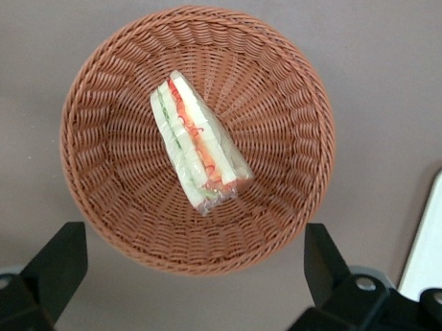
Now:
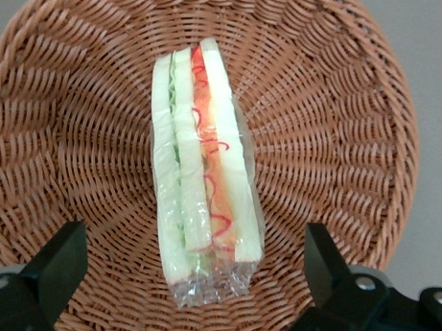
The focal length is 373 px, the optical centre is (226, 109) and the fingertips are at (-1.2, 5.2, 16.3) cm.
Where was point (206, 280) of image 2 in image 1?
[215, 199]
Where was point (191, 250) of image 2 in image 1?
[200, 187]
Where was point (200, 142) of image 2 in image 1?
[188, 133]
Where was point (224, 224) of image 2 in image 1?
[212, 168]
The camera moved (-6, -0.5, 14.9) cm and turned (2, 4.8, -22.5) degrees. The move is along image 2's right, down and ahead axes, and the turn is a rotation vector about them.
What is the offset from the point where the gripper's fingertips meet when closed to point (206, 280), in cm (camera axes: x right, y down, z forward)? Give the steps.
In image 1: (215, 199)
Lens distortion: small
With the camera's turn undone = (215, 199) rotated by (-2, -4.8, 22.5) degrees = (147, 196)
Parallax in y = 196 - 280 = -84 px
Pixels from centre = 196 - 109 = 87 px
Depth = (focal length × move down - pixels from centre × move ahead) / parallax = (373 × (-0.5) - 87 × 14.9) / (-84) = (-186.5 - 1296.3) / (-84) = -1482.8 / (-84) = 17.7 cm
Right of the camera = (x - centre x) × depth / focal length = (206 - 226) × 17.7 / 373 = -0.9 cm
Down from the camera = (y - centre y) × depth / focal length = (280 - 109) × 17.7 / 373 = 8.1 cm
Offset = (right, down, depth) - fingertips = (-0.9, 8.1, 17.7) - (-1.2, 5.2, 16.3) = (0.3, 2.9, 1.4) cm
Is that point where the fingertips would close? no
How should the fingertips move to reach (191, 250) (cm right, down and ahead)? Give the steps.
In image 1: (200, 187)
Lens distortion: small
With the camera's turn undone = (200, 187) rotated by (-2, -4.8, 22.5) degrees = (138, 179)
Parallax in y = 179 - 250 = -71 px
Pixels from centre = 179 - 109 = 70 px
Depth = (focal length × move down - pixels from centre × move ahead) / parallax = (373 × (-0.5) - 70 × 14.9) / (-71) = (-186.5 - 1043) / (-71) = -1229.5 / (-71) = 17.3 cm
Right of the camera = (x - centre x) × depth / focal length = (191 - 226) × 17.3 / 373 = -1.6 cm
Down from the camera = (y - centre y) × depth / focal length = (250 - 109) × 17.3 / 373 = 6.5 cm
Offset = (right, down, depth) - fingertips = (-1.6, 6.5, 17.3) - (-1.2, 5.2, 16.3) = (-0.4, 1.3, 1.0) cm
Is that point where the fingertips would close? maybe
